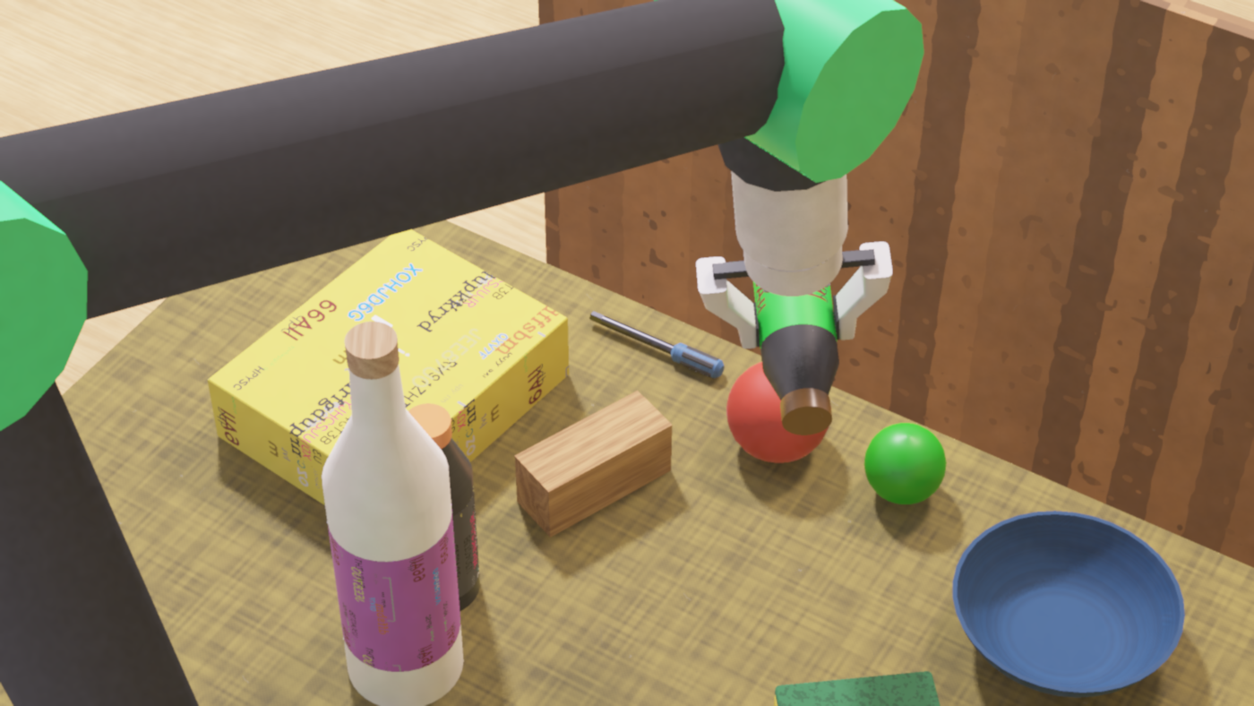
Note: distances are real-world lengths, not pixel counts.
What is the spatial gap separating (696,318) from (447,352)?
683mm

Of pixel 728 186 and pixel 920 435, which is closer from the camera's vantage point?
pixel 920 435

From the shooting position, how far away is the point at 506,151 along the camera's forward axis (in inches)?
41.39

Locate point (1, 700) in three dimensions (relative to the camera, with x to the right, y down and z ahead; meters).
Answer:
(-0.406, 0.225, 1.529)

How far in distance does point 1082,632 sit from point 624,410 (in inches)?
13.62

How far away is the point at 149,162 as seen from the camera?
0.920 meters

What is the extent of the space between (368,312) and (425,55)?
0.663m

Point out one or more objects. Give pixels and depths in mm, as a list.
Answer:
- bottle (799, 356): 1400 mm
- block (593, 463): 1610 mm

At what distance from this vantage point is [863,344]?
87.13 inches

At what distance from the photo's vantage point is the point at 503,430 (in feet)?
5.551

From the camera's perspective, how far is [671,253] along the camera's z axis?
2.281 m

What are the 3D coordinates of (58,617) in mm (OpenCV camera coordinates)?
(-241, 112, 1000)

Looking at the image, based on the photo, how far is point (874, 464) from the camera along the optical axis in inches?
63.76

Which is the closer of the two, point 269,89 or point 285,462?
point 269,89

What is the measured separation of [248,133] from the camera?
0.956 m

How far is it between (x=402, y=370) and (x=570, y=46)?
0.599 meters

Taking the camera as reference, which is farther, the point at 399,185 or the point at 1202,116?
the point at 1202,116

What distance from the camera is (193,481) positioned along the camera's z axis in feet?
5.450
